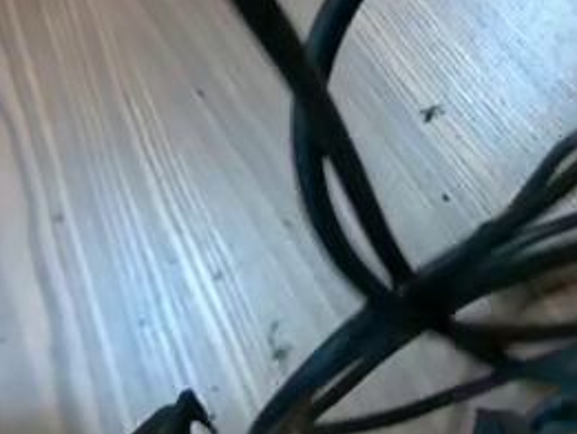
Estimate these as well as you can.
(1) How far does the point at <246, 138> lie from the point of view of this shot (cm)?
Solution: Approx. 38.3 centimeters
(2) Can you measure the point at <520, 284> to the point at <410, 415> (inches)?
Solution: Approx. 2.8 inches
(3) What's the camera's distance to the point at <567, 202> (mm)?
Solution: Approx. 283 millimeters
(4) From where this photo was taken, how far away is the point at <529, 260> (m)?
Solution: Approx. 0.285 meters
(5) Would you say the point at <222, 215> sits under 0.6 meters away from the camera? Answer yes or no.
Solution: Yes
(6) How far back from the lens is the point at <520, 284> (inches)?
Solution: Approx. 11.3 inches
